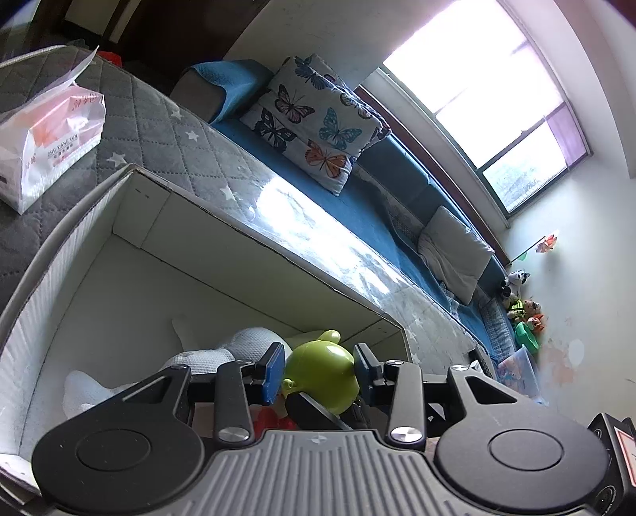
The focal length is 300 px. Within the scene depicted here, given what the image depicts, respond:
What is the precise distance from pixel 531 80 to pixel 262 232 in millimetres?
2973

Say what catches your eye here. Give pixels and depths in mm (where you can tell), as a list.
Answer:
- blue sofa (374,206): 1685 mm
- green alien toy (322,371): 149 mm
- bright window (497,103)
- white cardboard box (131,254): 191 mm

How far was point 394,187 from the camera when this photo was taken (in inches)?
67.85

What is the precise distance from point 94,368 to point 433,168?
88.82 inches

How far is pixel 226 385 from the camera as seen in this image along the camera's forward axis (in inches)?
3.33

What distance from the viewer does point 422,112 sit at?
1.979m

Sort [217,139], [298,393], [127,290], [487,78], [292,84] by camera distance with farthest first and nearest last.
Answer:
[487,78] → [292,84] → [217,139] → [127,290] → [298,393]

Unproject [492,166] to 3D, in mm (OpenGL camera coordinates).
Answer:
(1653, 1081, -2355)

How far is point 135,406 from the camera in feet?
0.205

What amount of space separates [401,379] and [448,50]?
2723 millimetres

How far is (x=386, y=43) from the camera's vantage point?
1273 millimetres

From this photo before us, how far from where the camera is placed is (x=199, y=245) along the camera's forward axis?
0.660 feet

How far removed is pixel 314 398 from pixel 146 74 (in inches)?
85.08

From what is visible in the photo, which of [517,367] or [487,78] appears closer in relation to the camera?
[517,367]

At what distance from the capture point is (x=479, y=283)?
6.790 ft

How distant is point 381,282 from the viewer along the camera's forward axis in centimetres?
46.3

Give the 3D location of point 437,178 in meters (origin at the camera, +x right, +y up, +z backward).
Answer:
(0.880, 0.750, -2.013)

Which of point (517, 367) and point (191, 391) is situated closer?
point (191, 391)
